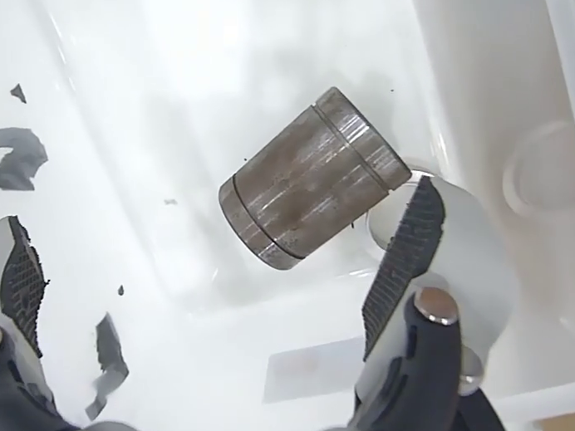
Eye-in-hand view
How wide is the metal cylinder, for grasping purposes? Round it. 5 centimetres
